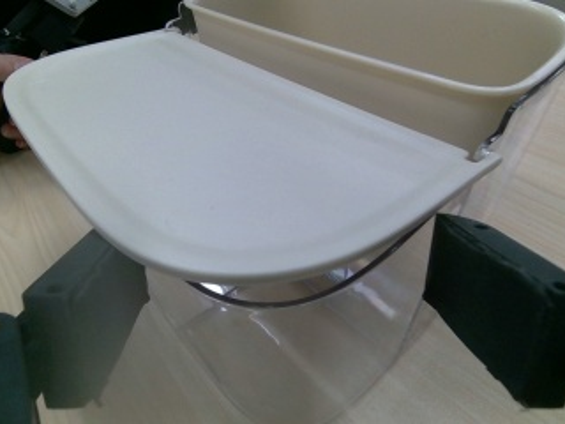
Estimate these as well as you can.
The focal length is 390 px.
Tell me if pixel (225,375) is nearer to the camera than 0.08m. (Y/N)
N.
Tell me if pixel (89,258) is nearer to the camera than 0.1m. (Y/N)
Y.
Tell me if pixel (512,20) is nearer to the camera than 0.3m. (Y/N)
Y.
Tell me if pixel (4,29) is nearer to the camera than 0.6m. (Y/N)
Y.
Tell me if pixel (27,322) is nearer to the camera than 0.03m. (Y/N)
N.
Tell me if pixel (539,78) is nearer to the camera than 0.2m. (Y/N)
Y.
